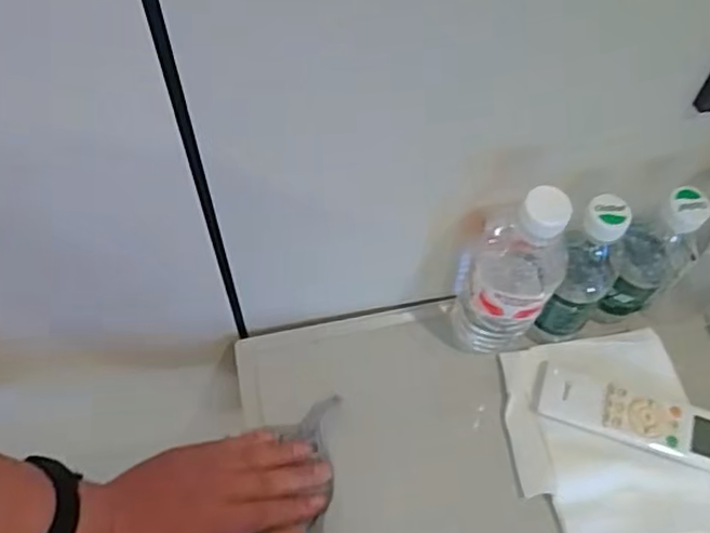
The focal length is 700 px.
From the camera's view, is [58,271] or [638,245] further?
[638,245]

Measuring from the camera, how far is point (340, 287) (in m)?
0.62

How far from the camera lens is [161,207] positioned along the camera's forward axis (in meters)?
0.48

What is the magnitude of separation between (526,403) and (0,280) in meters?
0.41

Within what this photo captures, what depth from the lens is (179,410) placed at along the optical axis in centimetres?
67.3

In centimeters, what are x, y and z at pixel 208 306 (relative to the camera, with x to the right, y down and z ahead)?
(-11.9, 3.2, 59.5)

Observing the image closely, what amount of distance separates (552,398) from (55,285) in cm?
39.0

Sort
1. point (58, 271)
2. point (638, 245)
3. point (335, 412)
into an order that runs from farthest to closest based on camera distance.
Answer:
point (335, 412)
point (638, 245)
point (58, 271)

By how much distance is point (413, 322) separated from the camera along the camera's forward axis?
0.65 meters

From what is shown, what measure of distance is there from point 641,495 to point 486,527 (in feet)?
0.42

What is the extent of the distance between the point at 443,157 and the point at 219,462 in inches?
11.11

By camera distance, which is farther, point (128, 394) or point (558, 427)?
point (128, 394)

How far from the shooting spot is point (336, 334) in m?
0.64

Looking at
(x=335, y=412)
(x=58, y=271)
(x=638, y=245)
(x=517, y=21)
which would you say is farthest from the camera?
(x=335, y=412)

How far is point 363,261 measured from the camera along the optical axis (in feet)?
2.00

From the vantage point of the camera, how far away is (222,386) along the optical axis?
0.68 m

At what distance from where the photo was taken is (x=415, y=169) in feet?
1.77

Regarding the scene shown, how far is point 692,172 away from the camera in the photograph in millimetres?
544

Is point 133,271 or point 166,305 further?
point 166,305

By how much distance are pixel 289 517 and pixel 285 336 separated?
154 millimetres

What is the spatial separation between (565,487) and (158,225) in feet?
1.23

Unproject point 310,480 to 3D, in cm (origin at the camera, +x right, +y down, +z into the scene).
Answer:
(-3.3, 16.6, 56.5)

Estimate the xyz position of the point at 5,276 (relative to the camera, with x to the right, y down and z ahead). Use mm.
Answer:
(-210, 5, 450)
